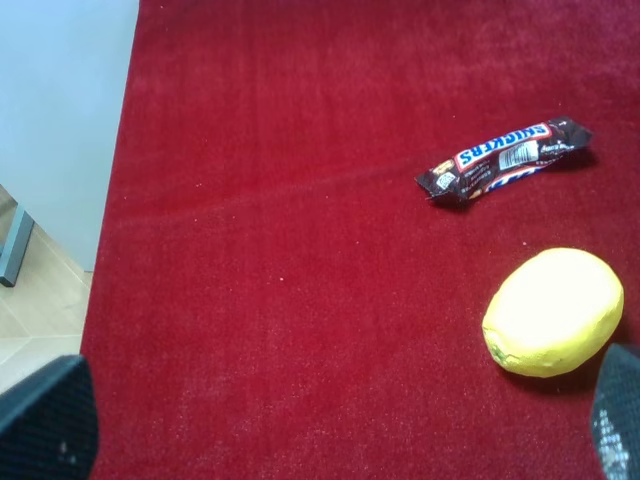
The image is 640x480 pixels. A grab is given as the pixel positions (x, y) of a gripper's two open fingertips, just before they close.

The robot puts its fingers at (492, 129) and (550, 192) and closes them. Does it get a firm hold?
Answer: Yes

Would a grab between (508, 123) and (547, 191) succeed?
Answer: Yes

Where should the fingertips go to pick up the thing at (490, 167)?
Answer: [[487, 128], [554, 195]]

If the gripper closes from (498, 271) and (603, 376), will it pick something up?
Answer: Yes

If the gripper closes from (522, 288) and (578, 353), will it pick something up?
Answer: No

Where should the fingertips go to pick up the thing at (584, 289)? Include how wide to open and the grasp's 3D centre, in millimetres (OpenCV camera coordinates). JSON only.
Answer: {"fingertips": [[498, 271], [604, 376]], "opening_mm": 79, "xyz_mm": [128, 48, 343]}

